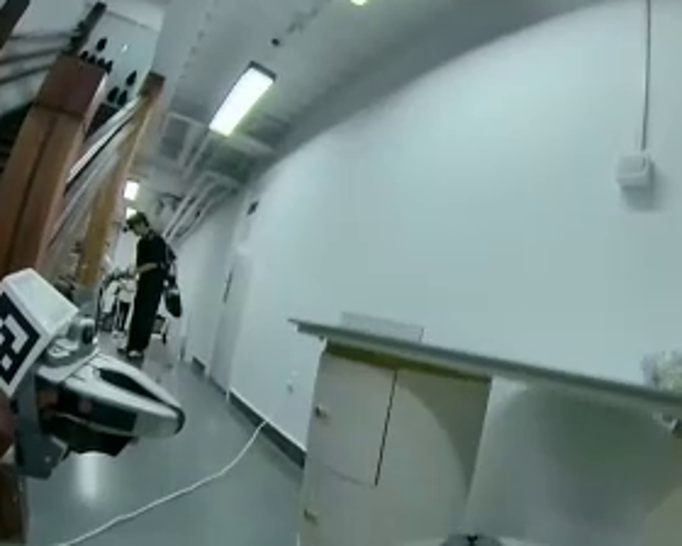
> Pixel (210, 88) nearer to the lens than pixel (619, 108)? Reply YES or NO.
NO
> Give the 3D distance separating pixel (310, 88) and pixel (176, 191). Answer in m. No need to be exact.
about 4.1 m
> Give the pixel coordinates of the table. Write "None" for anything that's not in the picture.
(636, 398)
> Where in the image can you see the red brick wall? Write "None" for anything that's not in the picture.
None
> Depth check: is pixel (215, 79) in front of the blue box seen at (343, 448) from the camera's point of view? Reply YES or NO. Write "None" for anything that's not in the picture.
None
